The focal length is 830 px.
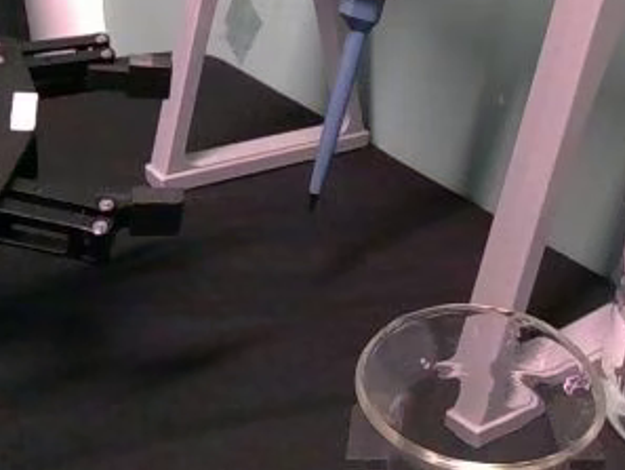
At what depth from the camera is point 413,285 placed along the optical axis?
452 mm

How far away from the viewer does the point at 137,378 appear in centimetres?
38.2

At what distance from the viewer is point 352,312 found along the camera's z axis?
1.408 ft

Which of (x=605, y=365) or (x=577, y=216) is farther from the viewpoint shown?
(x=577, y=216)

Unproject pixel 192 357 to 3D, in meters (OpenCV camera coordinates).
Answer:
(-0.053, 0.055, 0.396)

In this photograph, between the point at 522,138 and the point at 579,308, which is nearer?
the point at 522,138

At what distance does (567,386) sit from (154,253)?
35.1 cm

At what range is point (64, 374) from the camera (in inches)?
15.19

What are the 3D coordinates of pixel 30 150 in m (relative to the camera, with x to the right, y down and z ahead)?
(-0.100, -0.031, 0.313)

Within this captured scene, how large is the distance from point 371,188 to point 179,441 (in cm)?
25.5

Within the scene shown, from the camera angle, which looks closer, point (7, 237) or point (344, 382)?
point (7, 237)

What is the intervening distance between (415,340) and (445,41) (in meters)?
0.404

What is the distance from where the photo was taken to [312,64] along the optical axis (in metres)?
0.687

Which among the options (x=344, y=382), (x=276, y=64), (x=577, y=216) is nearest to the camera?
(x=344, y=382)

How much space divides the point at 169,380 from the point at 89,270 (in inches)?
4.17

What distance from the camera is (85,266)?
0.463 meters

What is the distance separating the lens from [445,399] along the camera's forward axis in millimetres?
167

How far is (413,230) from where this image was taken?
1.662ft

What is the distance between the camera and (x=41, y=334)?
1.352 feet

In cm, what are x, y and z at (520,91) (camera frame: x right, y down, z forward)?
(12.6, -8.7, 48.7)

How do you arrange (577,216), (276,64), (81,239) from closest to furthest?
(81,239) → (577,216) → (276,64)

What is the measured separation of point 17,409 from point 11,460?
0.096ft

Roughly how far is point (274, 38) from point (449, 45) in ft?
0.765
